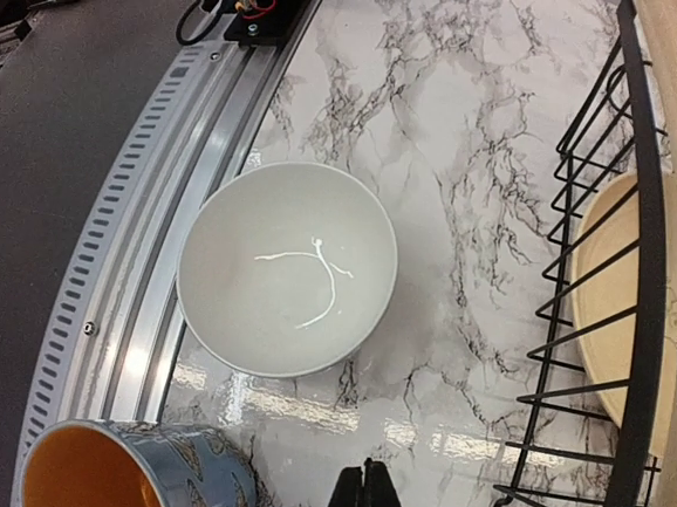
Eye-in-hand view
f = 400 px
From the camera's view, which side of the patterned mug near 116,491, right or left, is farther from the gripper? Left.
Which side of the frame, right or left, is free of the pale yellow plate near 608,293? Left.
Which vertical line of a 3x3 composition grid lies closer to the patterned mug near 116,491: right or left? Left.
